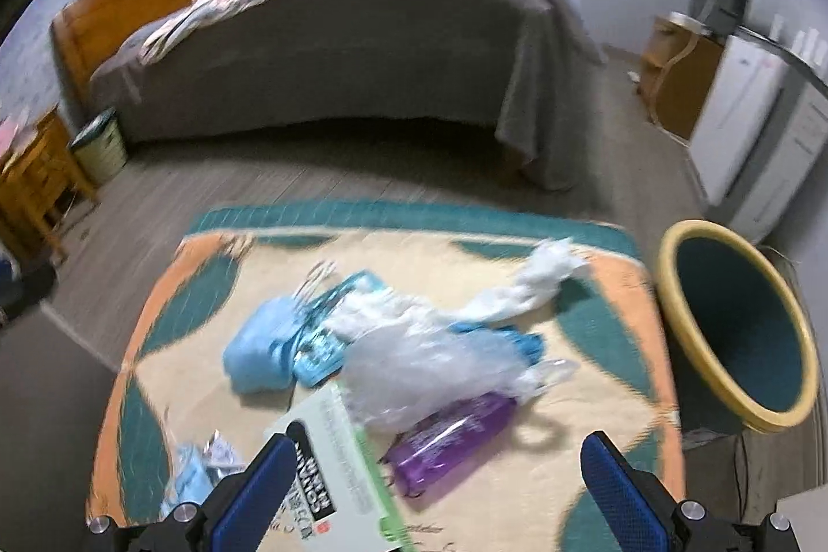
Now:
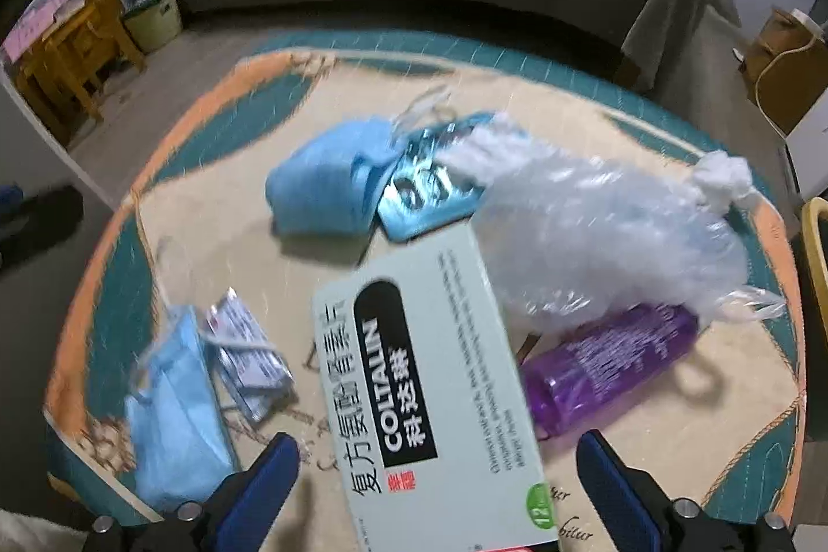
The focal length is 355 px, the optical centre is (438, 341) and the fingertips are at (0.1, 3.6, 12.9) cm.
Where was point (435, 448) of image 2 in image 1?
[334, 506]
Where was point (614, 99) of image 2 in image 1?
[459, 224]
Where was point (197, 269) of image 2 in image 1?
[190, 418]
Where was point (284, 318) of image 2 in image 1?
[250, 446]
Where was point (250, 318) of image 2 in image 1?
[230, 449]
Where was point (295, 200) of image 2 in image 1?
[241, 372]
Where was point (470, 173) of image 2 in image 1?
[346, 333]
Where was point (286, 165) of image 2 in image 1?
[231, 347]
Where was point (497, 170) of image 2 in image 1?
[363, 326]
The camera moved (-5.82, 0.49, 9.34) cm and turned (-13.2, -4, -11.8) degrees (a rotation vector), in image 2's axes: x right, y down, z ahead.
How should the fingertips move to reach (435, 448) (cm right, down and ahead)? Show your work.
Match in image 1: (334, 506)
Lens distortion: too large to triangulate
Estimated depth ≈ 10.4 cm
Right of the camera = (x − centre x) × depth / focal length = (435 − 438) × 10.4 / 355 = -0.1 cm
Down from the camera = (y − centre y) × depth / focal length = (448 − 341) × 10.4 / 355 = 3.1 cm
Offset = (right, down, depth) − fingertips = (-0.1, 3.1, 10.4) − (0.1, 3.6, 12.9) = (-0.2, -0.5, -2.5) cm
Between the fingers? maybe
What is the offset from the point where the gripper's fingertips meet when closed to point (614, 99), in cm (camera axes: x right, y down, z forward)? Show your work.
Match in image 1: (459, 224)
Lens distortion: too large to triangulate
Estimated depth ≈ 19.1 cm
Right of the camera ≈ 13.0 cm
Down from the camera ≈ -17.7 cm
Offset = (right, down, depth) − fingertips = (13.0, -17.7, 19.1) − (0.1, 3.6, 12.9) = (12.9, -21.3, 6.2) cm
Between the fingers? no
